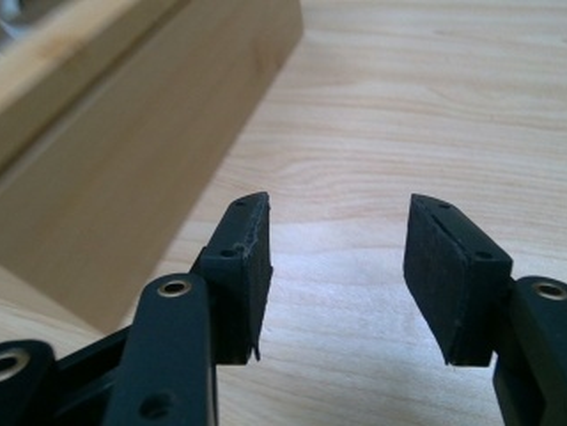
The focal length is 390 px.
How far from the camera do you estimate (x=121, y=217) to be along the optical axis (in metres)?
0.148

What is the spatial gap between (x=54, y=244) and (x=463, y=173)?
0.165 metres

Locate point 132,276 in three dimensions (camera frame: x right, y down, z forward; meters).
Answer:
(-0.060, 0.025, 0.158)

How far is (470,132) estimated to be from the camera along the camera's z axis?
0.188 m

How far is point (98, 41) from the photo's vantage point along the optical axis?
0.123m

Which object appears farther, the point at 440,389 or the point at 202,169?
the point at 202,169

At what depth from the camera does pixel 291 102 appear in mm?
228

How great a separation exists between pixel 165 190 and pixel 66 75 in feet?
0.203

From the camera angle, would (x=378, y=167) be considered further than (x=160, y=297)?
Yes

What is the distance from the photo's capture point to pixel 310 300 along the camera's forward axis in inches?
5.88

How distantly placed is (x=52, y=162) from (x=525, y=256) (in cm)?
16.7

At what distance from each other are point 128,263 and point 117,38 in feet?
0.268

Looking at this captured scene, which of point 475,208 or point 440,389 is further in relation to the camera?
point 475,208

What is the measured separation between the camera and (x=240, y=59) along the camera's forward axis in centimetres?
20.1

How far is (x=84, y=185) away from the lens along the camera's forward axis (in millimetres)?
130

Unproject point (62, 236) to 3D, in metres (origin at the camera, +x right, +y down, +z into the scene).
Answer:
(-0.070, 0.008, 0.126)

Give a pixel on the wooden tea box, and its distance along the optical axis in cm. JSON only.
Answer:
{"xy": [110, 151], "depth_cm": 13.7}

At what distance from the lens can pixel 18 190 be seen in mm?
110
